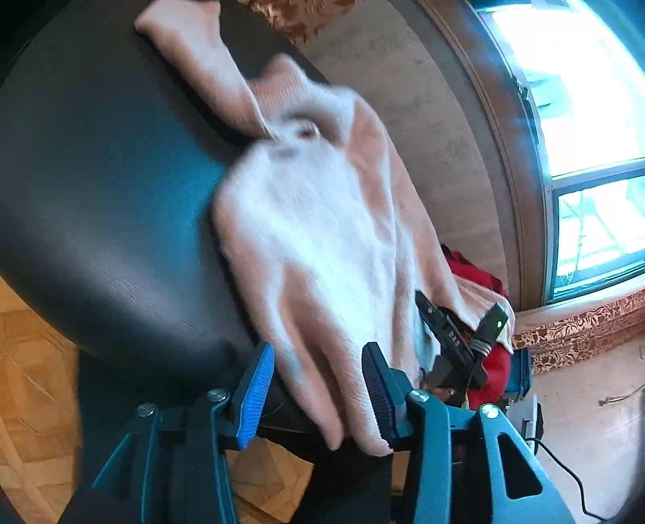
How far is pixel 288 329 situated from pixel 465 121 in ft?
2.225

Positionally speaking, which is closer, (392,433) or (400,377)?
(392,433)

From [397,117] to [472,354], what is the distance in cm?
58.3

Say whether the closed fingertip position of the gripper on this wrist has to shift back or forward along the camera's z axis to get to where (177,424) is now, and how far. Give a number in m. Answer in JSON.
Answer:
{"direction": "back", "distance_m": 0.070}

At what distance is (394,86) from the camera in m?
0.462

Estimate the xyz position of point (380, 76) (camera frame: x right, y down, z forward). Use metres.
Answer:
(0.148, -0.489, 0.449)

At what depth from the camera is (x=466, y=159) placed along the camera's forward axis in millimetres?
563

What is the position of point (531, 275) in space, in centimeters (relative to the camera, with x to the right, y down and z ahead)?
(91.3, -0.4, 78.2)

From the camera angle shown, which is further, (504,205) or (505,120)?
(504,205)

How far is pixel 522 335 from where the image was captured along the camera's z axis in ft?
2.668

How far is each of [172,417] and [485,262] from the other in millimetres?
1068

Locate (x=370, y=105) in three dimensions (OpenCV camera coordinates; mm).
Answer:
(132, -444, 526)

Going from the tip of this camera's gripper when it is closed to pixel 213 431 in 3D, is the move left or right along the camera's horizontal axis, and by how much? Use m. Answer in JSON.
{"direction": "left", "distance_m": 0.030}

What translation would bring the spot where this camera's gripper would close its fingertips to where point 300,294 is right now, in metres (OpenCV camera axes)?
(-0.011, -0.024, 0.023)

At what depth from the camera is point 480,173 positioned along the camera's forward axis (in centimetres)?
57.7

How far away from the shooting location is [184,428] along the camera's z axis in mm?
59

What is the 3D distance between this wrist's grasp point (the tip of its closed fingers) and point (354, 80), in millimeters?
633

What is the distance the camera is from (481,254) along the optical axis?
32.41 inches

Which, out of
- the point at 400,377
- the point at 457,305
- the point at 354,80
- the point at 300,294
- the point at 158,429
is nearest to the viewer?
the point at 158,429

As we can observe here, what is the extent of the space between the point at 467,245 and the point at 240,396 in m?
0.947

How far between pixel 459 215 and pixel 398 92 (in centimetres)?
44.6

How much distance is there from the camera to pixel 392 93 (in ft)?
1.575

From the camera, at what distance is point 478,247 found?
0.799 metres

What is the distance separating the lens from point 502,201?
614mm

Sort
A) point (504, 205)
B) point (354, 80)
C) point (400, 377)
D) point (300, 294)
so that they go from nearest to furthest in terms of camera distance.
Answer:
point (400, 377), point (300, 294), point (354, 80), point (504, 205)

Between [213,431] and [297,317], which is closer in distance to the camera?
[213,431]

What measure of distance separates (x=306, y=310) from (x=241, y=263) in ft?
0.160
